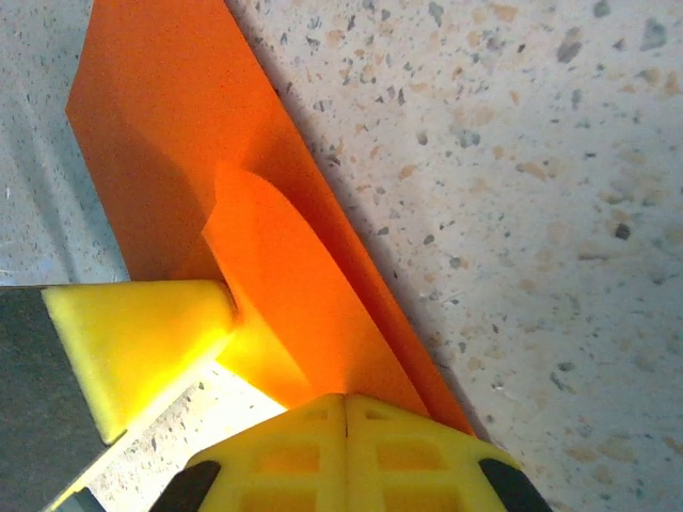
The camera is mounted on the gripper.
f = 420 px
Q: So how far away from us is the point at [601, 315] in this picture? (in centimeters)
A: The depth is 6.1 cm.
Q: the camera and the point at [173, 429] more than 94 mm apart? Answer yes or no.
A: yes
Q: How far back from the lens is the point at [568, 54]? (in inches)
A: 2.4 in from the camera.
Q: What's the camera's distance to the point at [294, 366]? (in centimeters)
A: It's about 10.1 cm away.
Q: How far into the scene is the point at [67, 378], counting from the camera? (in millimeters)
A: 84 mm, roughly.
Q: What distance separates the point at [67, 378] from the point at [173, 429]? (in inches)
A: Looks like 2.9 in.
